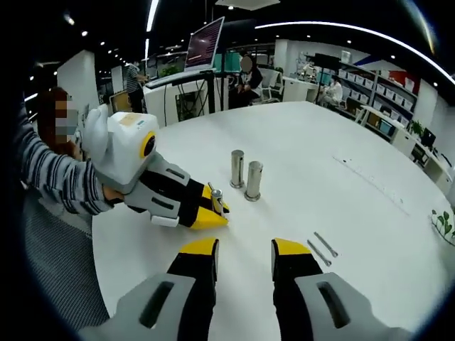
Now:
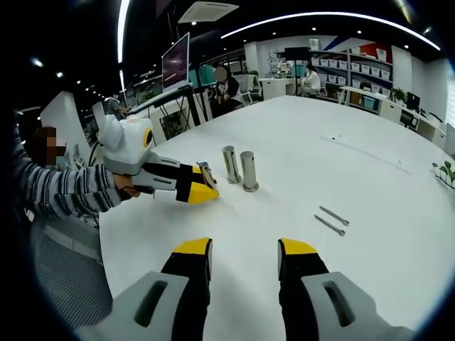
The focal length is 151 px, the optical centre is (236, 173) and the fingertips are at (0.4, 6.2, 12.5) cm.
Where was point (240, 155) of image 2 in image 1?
[249, 164]
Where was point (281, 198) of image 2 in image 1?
[279, 214]
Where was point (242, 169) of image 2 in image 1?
[248, 177]
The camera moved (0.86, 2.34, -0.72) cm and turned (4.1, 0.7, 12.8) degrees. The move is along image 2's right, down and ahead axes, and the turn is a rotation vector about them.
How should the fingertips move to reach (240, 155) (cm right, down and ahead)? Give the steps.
In image 1: (249, 164)
Lens distortion: small
With the camera's turn undone = (249, 164) rotated by (-4.1, -0.7, -12.8) degrees = (246, 172)
Disparity in y = 172 - 155 = 17 px
Pixels from centre = 172 - 173 = -1 px
Depth = (focal length × move down - pixels from centre × move ahead) / disparity = (151 × 2.34 - (-1) × (-0.72)) / 17 = (353.34 - 0.72) / 17 = 352.62 / 17 = 20.7 cm
Right of the camera = (x - centre x) × depth / focal length = (240 - 236) × 20.7 / 151 = 0.5 cm
Down from the camera = (y - centre y) × depth / focal length = (155 - 173) × 20.7 / 151 = -2.5 cm
From the fingertips = (right, down, depth) - fingertips = (0.5, -2.5, 20.7) - (0.4, 6.2, 12.5) = (0.1, -8.7, 8.2) cm
Between the fingers? no
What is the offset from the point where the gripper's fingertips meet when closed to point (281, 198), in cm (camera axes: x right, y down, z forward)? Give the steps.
In image 1: (279, 214)
Lens distortion: small
With the camera's turn undone = (279, 214) rotated by (-4.1, -0.7, -12.8) degrees = (287, 215)
Disparity in y = 215 - 198 = 17 px
Pixels from centre = 215 - 173 = 42 px
Depth = (focal length × move down - pixels from centre × move ahead) / disparity = (151 × 2.34 - 42 × (-0.72)) / 17 = (353.34 - (-30.24)) / 17 = 383.58 / 17 = 22.6 cm
Right of the camera ≈ 6.9 cm
Down from the camera ≈ 3.9 cm
From the fingertips = (right, down, depth) - fingertips = (6.9, 3.9, 22.6) - (0.4, 6.2, 12.5) = (6.5, -2.3, 10.1) cm
Between the fingers? no
